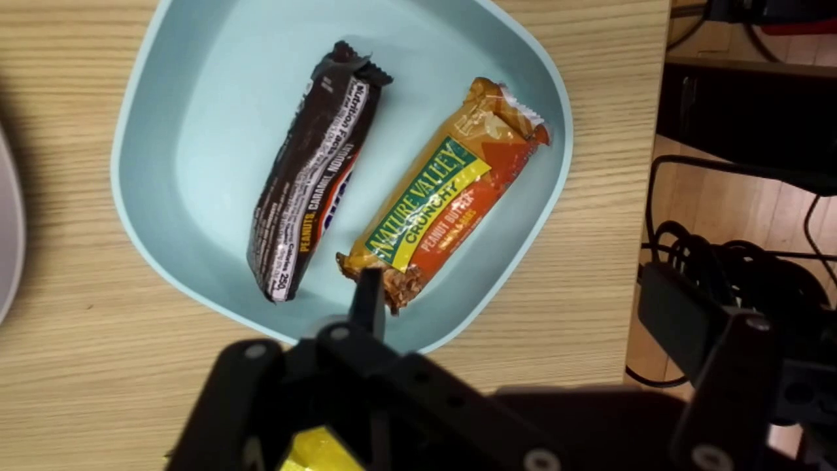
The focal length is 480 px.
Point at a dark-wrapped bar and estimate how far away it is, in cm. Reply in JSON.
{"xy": [317, 176], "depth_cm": 21.4}
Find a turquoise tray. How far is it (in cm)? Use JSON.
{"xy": [216, 144], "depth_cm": 23.6}
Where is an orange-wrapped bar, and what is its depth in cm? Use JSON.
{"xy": [444, 190], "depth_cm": 21.9}
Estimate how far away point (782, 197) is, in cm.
99.9
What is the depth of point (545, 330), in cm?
28.2
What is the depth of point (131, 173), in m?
0.225
